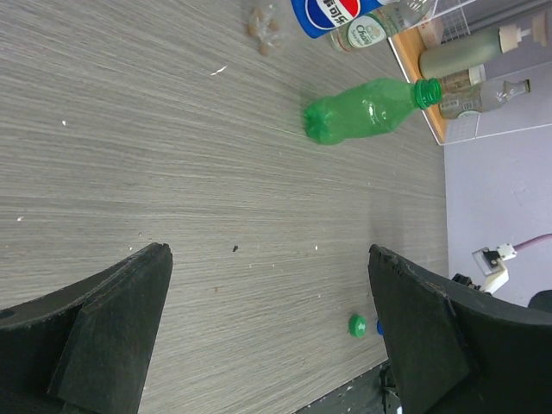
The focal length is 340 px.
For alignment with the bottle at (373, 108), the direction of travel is right.
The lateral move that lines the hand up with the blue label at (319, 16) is 4.6cm right.
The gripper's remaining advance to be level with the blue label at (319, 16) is 26.4cm.
